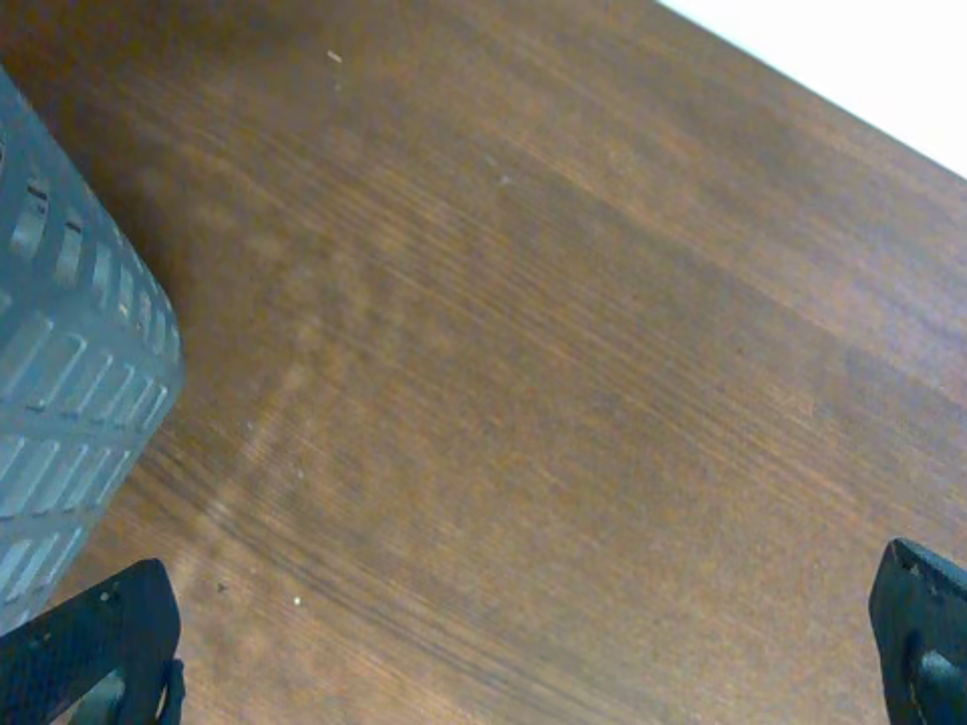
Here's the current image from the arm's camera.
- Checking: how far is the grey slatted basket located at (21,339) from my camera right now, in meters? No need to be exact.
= 0.18
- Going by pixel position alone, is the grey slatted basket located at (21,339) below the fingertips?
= no
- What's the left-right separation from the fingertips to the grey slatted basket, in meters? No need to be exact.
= left 0.13
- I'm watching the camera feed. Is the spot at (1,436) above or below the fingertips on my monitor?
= above
